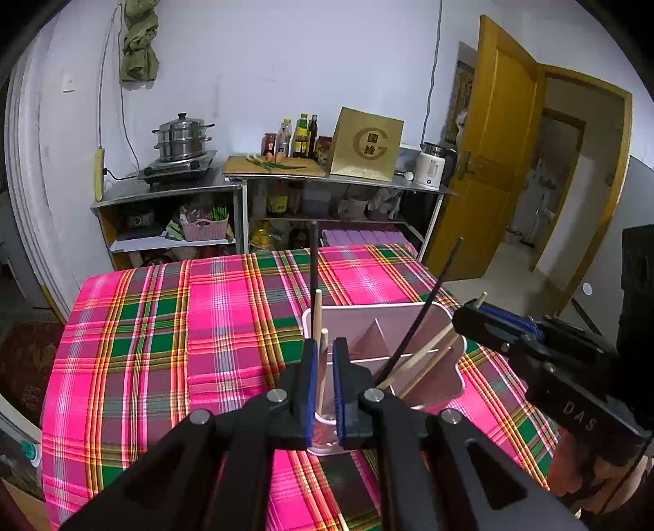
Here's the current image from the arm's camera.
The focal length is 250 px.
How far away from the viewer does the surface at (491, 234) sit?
163.1 centimeters from the camera.
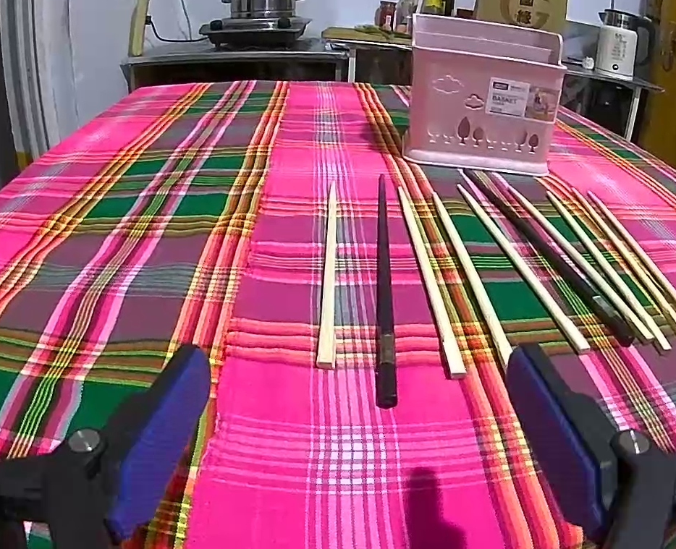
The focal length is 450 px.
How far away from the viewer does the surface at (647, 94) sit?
122.4 centimeters from the camera.
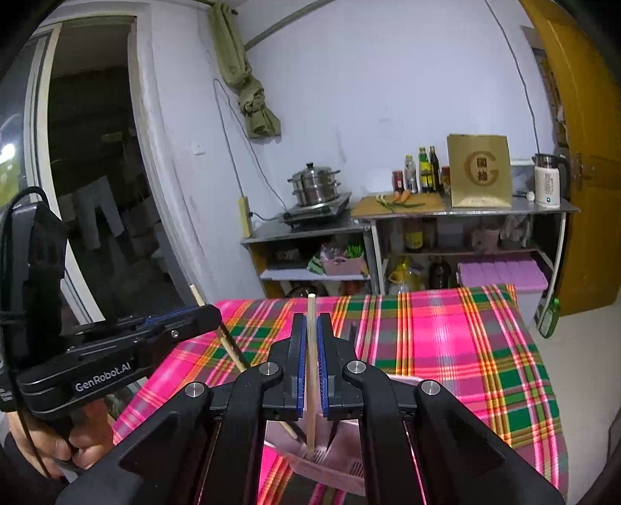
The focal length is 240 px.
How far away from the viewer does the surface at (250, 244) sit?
137.0 centimeters from the camera.
